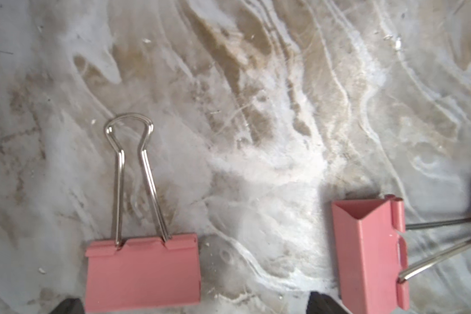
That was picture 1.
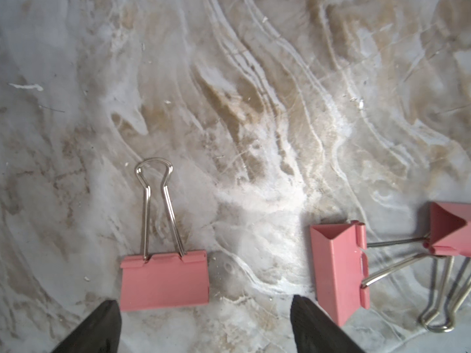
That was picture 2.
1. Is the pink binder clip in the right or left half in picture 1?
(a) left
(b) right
(a) left
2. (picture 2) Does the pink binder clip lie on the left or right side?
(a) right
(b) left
(b) left
